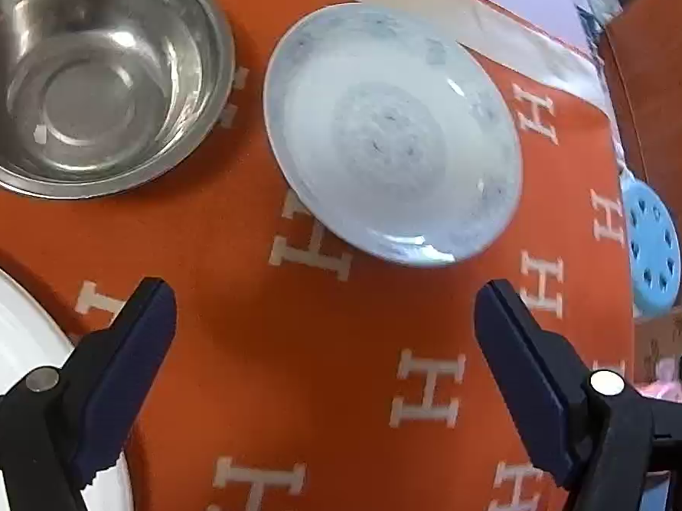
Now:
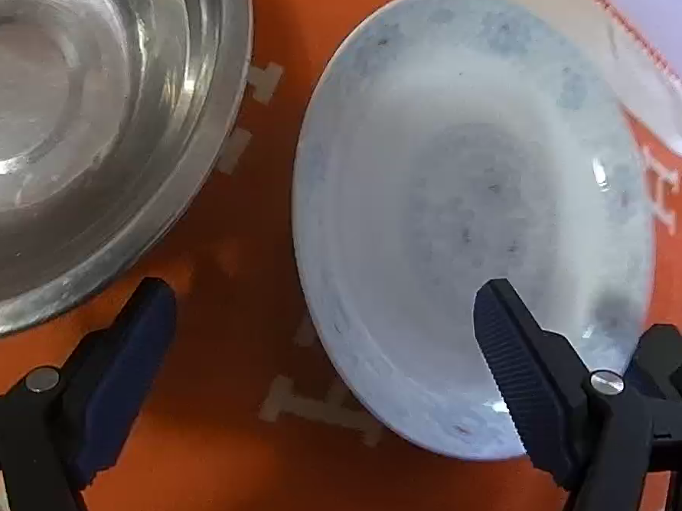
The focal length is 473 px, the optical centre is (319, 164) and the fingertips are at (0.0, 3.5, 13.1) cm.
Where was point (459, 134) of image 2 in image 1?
[361, 88]
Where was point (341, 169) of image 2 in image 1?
[290, 114]
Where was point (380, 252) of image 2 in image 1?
[322, 158]
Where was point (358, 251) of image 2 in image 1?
[309, 157]
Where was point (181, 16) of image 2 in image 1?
[194, 51]
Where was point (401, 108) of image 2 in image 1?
[321, 78]
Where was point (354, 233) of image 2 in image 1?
[305, 148]
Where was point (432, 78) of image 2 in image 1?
[337, 58]
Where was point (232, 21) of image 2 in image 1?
[224, 51]
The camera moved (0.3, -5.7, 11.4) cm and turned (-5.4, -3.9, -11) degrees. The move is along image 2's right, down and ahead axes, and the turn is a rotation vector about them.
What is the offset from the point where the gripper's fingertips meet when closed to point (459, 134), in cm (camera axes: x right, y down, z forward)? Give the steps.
Same point in image 1: (361, 88)
Lens distortion: small
With the camera's turn undone = (361, 88) rotated by (5.4, 3.9, 11) degrees = (413, 54)
Disparity in y = 54 − 134 = -80 px
Pixels from centre = 54 − 164 = -110 px
Depth = (focal length × move down − pixels from centre × move ahead) / disparity = (473 × (-5.7) − (-110) × 11.4) / (-80) = (-2696.1 − (-1254)) / (-80) = -1442.1 / (-80) = 18.0 cm
Right of the camera ≈ 5.5 cm
Down from the camera ≈ -1.2 cm
From the fingertips = (right, down, depth) − fingertips = (5.5, -1.2, 18.0) − (0.0, 3.5, 13.1) = (5.5, -4.7, 4.9) cm
Between the fingers? no
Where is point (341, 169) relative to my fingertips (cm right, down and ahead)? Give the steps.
Same point in image 1: (290, 114)
Lens distortion: small
With the camera's turn undone = (290, 114) rotated by (5.4, 3.9, 11) degrees = (336, 67)
Disparity in y = 67 − 169 = -102 px
Pixels from centre = 67 − 164 = -97 px
Depth = (focal length × move down − pixels from centre × move ahead) / disparity = (473 × (-5.7) − (-97) × 11.4) / (-102) = (-2696.1 − (-1105.8)) / (-102) = -1590.3 / (-102) = 15.6 cm
Right of the camera = (x − centre x) × depth / focal length = (341 − 319) × 15.6 / 473 = 0.7 cm
Down from the camera = (y − centre y) × depth / focal length = (169 − 164) × 15.6 / 473 = 0.2 cm
From the fingertips = (right, down, depth) − fingertips = (0.7, 0.2, 15.6) − (0.0, 3.5, 13.1) = (0.7, -3.3, 2.5) cm
Between the fingers? no
